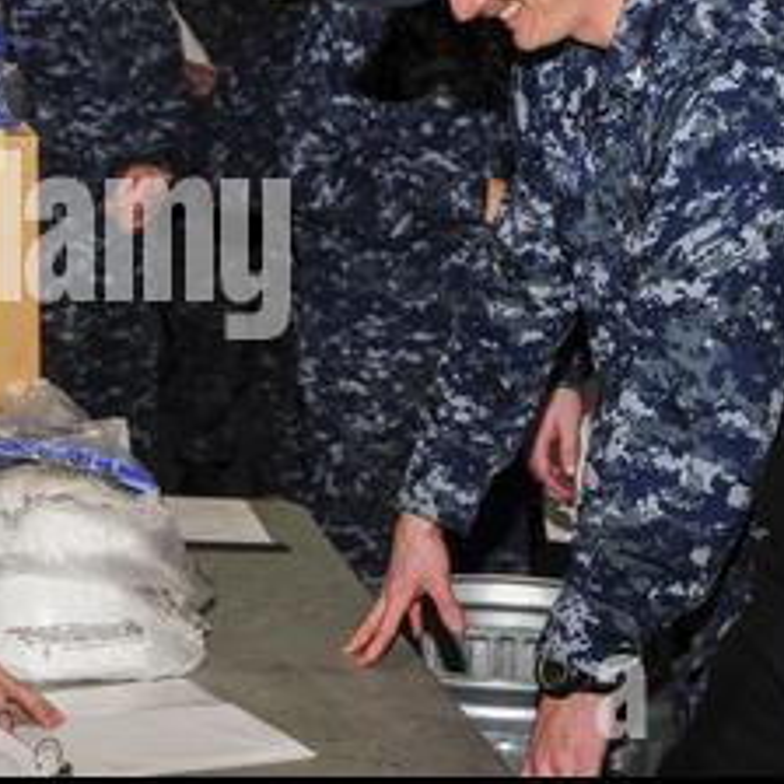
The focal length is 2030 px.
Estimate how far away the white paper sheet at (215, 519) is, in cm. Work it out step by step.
Endpoints: (165, 500), (278, 544)
True span ≈ 18.3 cm
Span in pixels = √((278 - 165)² + (544 - 500)²) = 121 px
Depth = focal length · true span / span in pixels = 2030 · 18.3 / 121 = 307.0 cm
